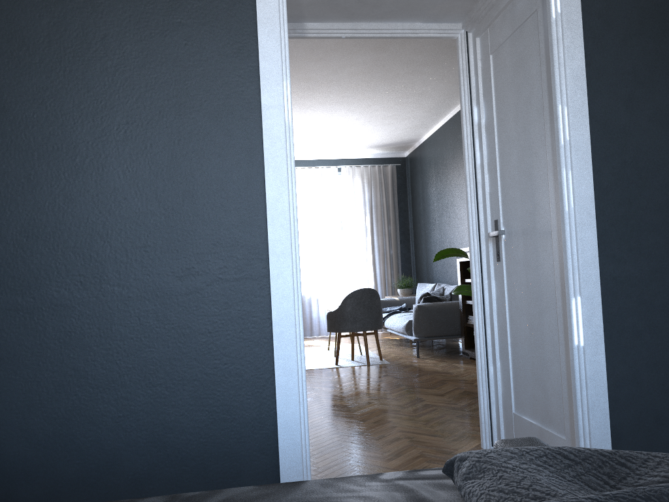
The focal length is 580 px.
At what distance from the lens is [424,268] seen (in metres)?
9.17

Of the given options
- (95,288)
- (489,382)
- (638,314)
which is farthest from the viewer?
(489,382)

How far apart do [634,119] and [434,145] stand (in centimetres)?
632

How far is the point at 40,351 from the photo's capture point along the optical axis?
73.2 inches

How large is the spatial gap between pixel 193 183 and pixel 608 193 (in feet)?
4.89

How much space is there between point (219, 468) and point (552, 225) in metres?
1.57

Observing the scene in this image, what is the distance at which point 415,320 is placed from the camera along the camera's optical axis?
6424mm

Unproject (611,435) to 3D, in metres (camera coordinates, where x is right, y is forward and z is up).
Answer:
(1.00, 2.09, -0.63)

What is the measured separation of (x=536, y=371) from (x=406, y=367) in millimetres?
3322

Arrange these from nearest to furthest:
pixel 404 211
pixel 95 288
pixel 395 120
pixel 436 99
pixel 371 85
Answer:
1. pixel 95 288
2. pixel 371 85
3. pixel 436 99
4. pixel 395 120
5. pixel 404 211

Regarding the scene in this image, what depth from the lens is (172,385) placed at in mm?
1905

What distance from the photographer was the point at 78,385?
1870 mm

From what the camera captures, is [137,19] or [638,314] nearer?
[137,19]

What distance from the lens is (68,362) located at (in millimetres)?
1869

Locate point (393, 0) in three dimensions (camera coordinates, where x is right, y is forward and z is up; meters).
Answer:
(0.28, 2.76, 1.24)

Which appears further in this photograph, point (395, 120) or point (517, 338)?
point (395, 120)

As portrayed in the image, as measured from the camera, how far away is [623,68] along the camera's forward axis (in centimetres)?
215

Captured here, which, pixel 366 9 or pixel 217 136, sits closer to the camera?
pixel 217 136

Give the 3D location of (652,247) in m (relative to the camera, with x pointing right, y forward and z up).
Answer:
(1.18, 2.14, 0.05)

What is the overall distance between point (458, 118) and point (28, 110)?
612 centimetres

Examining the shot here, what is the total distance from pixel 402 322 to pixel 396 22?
4.44 meters

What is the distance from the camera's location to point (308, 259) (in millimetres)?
9499

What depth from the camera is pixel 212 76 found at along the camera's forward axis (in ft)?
6.44
